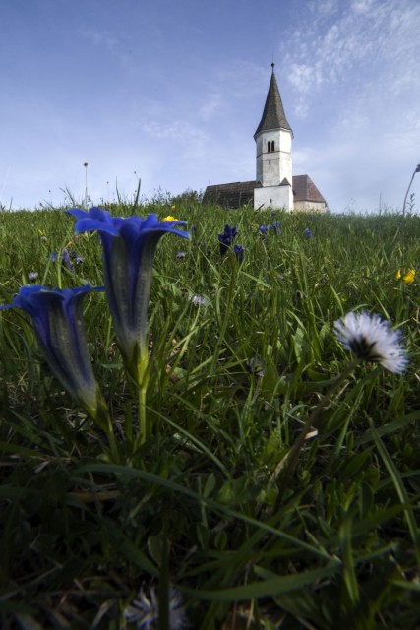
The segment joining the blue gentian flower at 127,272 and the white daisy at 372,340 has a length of 0.08 m.
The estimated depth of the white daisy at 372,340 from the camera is 0.14 m.
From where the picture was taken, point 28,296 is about 0.14 m away.
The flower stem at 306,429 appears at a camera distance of 0.14 m.
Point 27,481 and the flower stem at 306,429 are 0.09 m apart.
